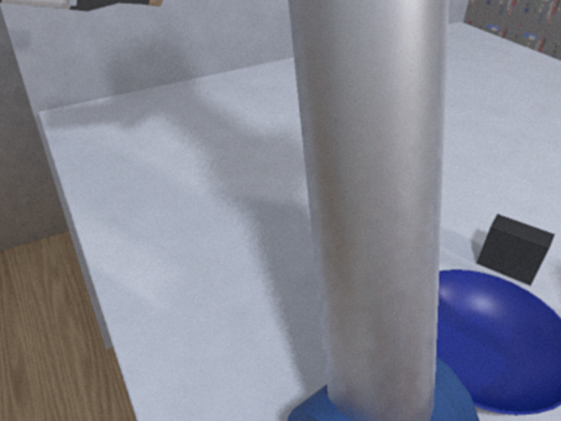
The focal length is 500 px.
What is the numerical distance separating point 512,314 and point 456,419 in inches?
10.83

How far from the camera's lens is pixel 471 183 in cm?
86.0

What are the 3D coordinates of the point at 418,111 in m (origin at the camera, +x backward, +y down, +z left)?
(-0.249, -0.049, -0.067)

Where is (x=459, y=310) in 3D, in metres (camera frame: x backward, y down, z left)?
(-0.635, 0.123, -0.218)

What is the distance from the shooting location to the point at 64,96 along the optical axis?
1.03 meters

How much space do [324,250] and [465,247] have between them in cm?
49.5

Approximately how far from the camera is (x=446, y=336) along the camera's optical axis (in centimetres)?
61.0

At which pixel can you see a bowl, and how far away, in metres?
(506, 345), 0.605 metres

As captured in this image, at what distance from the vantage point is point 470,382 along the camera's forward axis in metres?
0.56

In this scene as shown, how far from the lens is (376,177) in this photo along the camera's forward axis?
261 mm

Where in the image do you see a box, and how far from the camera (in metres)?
(514, 248), 0.666 metres

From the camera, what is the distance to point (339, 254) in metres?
0.30

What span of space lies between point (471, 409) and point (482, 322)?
24.9 cm

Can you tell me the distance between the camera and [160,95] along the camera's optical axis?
108.8 centimetres

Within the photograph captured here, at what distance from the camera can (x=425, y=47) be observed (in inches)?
9.30
